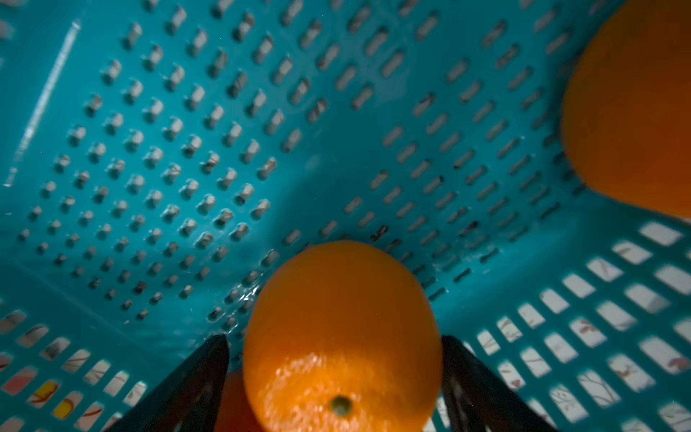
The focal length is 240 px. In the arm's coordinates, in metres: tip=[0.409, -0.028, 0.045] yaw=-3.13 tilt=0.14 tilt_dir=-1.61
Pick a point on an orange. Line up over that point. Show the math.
Orange: at (342, 299)
Going straight down, the gripper lands at: (336, 350)
Offset right in the image ≈ 0.002 m
Offset up in the image ≈ 0.029 m
Image right, in the arm's axes = (cos(yaw), sin(yaw)) = (cos(-3.13), sin(-3.13)) = (-1.000, -0.012)
Image up, in the arm's axes = (-sin(yaw), cos(yaw)) = (0.012, -1.000)
Move = offset right * image right + offset up * image up = 0.002 * (-1.000, -0.012) + 0.029 * (0.012, -1.000) = (-0.002, -0.029) m
Target = tip + move = (0.409, -0.028) + (-0.002, -0.029) = (0.407, -0.057) m
Length of the move = sqrt((-0.002)^2 + (-0.029)^2) = 0.029 m
Lined up before moving (within 0.02 m)? 0.029 >= 0.02, so no
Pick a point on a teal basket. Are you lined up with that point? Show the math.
Teal basket: at (187, 149)
Going straight down, the gripper lands at: (336, 350)
Offset right in the image ≈ -0.060 m
Offset up in the image ≈ 0.069 m
Image right, in the arm's axes = (cos(yaw), sin(yaw)) = (cos(-3.13), sin(-3.13)) = (-1.000, -0.012)
Image up, in the arm's axes = (-sin(yaw), cos(yaw)) = (0.012, -1.000)
Move = offset right * image right + offset up * image up = -0.060 * (-1.000, -0.012) + 0.069 * (0.012, -1.000) = (0.061, -0.068) m
Target = tip + move = (0.409, -0.028) + (0.061, -0.068) = (0.470, -0.096) m
Length of the move = sqrt(0.061^2 + (-0.068)^2) = 0.091 m
Lined up (within 0.02 m)? 0.091 >= 0.02, so no
